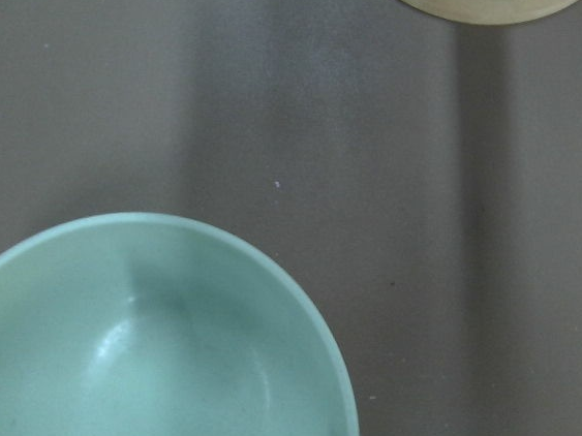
What depth does the camera see the surface at column 340, row 98 at, in cm? Return JSON. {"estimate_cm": 21.5}
What's the distance between the surface at column 309, row 275 and the surface at column 302, row 189, in cm? Return JSON. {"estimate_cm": 3.7}
Depth reading at the surface at column 564, row 300, in cm? Return JSON. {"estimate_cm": 20.0}
What depth would a depth sensor at the camera report for the surface at column 309, row 275, in cm? Return JSON. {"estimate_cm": 20.1}
I'm trying to figure out if the surface at column 565, row 89 or the surface at column 258, row 357 is closer to the camera. Which? Return JSON. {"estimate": "surface at column 258, row 357"}
Determine the distance from the surface at column 565, row 89 to the surface at column 340, row 98. [cm] Return JSON. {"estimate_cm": 10.4}
What's the range from the camera to the surface at column 228, row 353, in cm? Return JSON. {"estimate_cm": 19.0}
